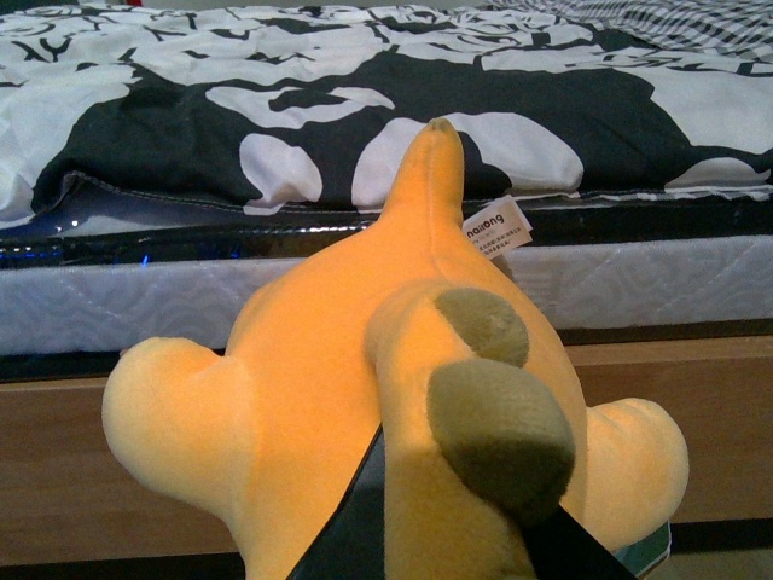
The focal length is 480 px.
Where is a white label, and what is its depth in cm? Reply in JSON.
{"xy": [500, 228], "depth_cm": 22.3}
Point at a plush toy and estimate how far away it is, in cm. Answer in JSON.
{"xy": [395, 329], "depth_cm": 8.0}
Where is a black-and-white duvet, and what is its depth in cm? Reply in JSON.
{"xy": [256, 109], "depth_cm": 28.3}
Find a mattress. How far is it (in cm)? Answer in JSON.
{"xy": [189, 151], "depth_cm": 23.8}
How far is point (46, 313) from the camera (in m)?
0.25
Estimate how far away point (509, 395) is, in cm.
6.0
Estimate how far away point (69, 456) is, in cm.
28.9
